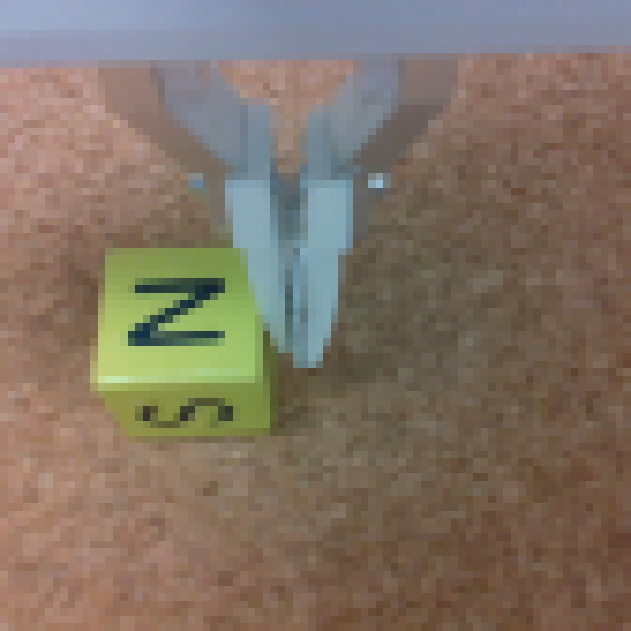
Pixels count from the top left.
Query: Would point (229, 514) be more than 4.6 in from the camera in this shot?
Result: Yep.
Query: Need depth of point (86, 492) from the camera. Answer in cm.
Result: 18.6 cm.
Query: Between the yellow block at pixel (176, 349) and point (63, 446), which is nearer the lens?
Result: Point (63, 446).
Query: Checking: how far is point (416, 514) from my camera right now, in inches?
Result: 7.2 in.
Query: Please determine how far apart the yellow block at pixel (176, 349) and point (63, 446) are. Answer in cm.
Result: 5.8 cm.
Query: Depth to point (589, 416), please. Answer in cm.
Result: 19.3 cm.
